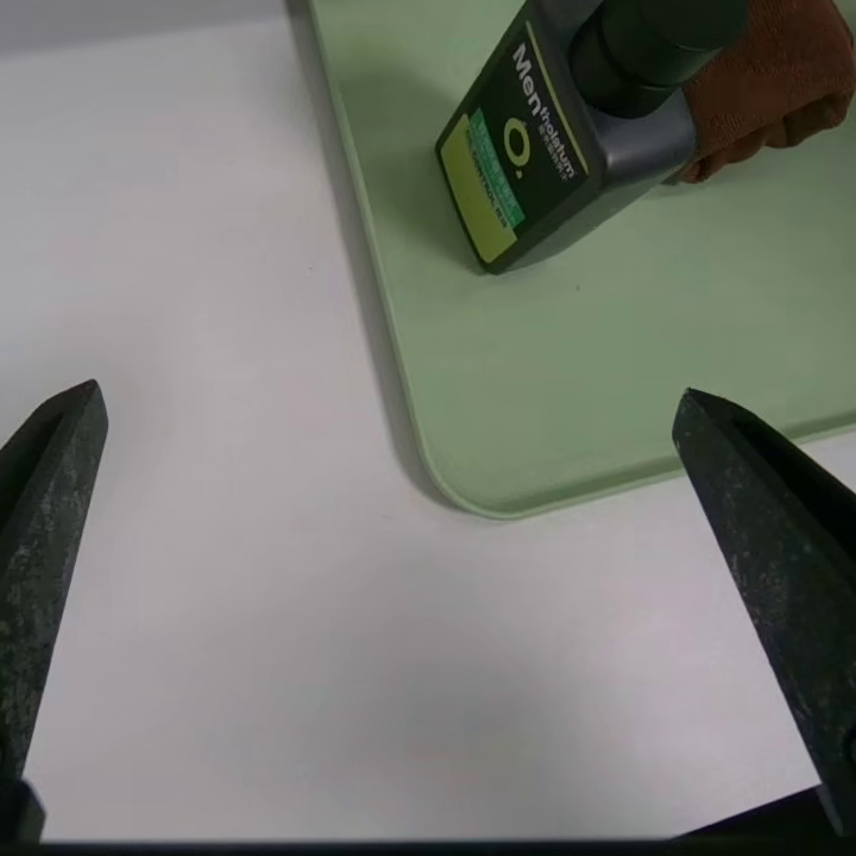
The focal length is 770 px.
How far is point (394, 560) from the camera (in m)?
0.30
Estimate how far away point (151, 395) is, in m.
0.29
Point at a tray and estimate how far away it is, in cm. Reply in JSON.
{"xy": [728, 293], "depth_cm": 33.7}
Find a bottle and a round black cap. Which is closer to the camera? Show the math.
Bottle: at (570, 134), depth ≈ 22.7 cm
Round black cap: at (648, 39), depth ≈ 19.1 cm
Depths: 19.1 < 22.7
Answer: round black cap
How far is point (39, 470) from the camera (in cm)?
10.0
